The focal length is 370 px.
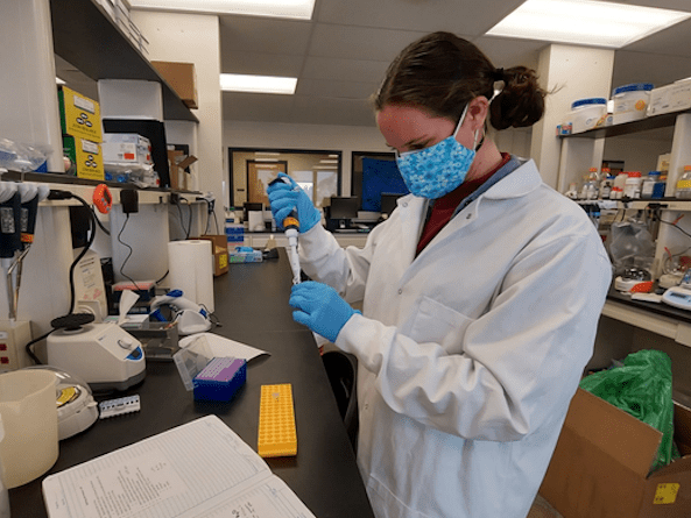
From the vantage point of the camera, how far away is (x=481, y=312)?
2.55ft

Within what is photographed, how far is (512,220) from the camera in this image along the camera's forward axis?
79 cm

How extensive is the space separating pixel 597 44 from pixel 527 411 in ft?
11.6

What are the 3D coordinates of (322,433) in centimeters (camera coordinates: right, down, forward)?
(-5, 34, 72)

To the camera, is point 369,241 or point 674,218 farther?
point 674,218

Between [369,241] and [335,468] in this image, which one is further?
[369,241]

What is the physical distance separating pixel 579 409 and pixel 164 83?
93.6 inches

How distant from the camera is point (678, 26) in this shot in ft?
8.95

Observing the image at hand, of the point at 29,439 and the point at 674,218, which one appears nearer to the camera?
the point at 29,439

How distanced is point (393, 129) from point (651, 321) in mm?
1740

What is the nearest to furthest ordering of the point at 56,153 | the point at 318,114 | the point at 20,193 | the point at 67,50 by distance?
the point at 20,193, the point at 56,153, the point at 67,50, the point at 318,114

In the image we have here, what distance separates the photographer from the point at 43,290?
90 cm

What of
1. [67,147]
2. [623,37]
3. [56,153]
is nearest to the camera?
[56,153]

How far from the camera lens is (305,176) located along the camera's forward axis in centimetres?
608

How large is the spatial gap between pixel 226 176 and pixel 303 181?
3.98ft

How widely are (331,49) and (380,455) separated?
305 cm

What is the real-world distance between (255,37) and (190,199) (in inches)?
60.3

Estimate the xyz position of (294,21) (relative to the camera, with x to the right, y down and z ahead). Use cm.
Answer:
(-36, -165, 258)

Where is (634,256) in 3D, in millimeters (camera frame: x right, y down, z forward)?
(1798, -14, 2441)

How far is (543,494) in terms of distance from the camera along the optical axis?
1718 millimetres

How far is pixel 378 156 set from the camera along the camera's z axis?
6.07 metres

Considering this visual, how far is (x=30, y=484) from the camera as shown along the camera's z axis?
0.55m

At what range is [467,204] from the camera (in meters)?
0.83
